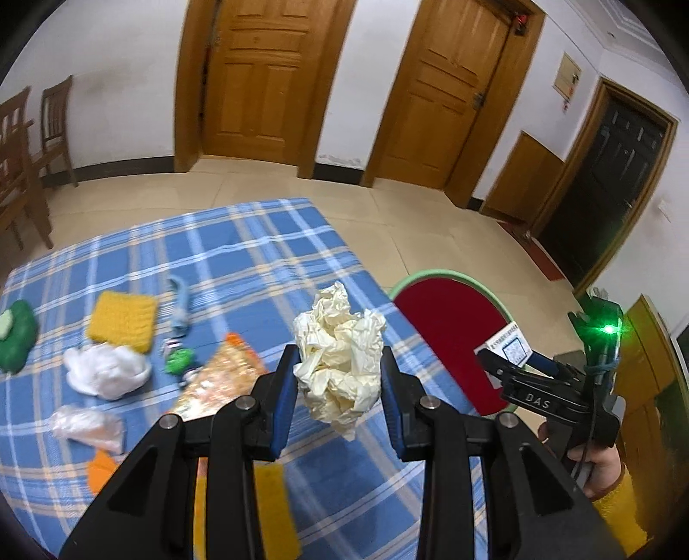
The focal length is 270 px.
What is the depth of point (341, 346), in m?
0.106
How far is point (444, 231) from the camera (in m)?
1.678
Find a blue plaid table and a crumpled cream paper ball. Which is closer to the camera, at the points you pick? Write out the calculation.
Blue plaid table: at (241, 259), depth ≈ 29.9 cm
Crumpled cream paper ball: at (340, 358), depth ≈ 10.5 cm
Comparison: 10.5 < 29.9
Closer: crumpled cream paper ball
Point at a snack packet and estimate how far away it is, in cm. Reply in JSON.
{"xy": [220, 384], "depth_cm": 17.6}
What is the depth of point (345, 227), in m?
1.408
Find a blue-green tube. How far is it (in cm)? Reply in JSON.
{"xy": [179, 310], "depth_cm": 21.0}
